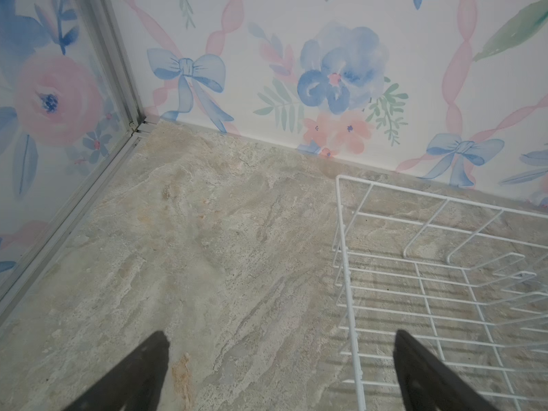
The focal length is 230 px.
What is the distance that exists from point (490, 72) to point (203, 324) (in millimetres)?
561

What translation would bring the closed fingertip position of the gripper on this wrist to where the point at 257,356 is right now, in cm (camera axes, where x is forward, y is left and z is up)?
(17.5, 2.1, -11.4)

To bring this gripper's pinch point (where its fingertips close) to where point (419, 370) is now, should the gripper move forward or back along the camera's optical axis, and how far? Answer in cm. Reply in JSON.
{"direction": "back", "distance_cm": 2.0}

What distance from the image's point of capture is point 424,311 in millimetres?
328

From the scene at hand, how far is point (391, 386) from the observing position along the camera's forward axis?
0.27m

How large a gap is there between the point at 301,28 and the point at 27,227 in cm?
49.1

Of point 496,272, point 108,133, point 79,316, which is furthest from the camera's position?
point 108,133

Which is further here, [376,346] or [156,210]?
[156,210]

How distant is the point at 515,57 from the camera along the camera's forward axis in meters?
0.35

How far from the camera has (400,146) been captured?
0.48 m

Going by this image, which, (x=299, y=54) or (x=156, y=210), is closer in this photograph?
(x=156, y=210)

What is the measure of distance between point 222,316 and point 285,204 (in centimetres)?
19.5

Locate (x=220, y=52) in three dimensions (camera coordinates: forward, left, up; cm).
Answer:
(40.6, 9.2, 24.6)

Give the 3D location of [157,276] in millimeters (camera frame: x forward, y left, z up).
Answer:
(304, 153, -88)

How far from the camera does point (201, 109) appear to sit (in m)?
0.49

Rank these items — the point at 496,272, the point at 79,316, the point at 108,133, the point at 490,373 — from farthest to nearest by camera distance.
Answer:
the point at 108,133 → the point at 496,272 → the point at 490,373 → the point at 79,316

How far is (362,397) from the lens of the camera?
0.515 ft

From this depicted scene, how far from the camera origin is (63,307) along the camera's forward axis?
27.0cm

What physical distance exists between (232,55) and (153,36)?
0.442ft

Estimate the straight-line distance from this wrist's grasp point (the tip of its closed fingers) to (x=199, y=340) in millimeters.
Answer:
220

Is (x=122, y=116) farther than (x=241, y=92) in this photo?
Yes

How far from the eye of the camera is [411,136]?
466 mm

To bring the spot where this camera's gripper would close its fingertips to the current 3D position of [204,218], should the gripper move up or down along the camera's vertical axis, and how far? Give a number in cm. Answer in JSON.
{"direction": "up", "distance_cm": 3.4}

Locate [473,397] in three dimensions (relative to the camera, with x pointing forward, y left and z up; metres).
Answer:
(0.059, -0.054, -0.048)

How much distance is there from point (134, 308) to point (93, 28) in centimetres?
40.7

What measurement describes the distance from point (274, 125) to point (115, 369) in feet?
1.53

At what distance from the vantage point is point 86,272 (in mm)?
295
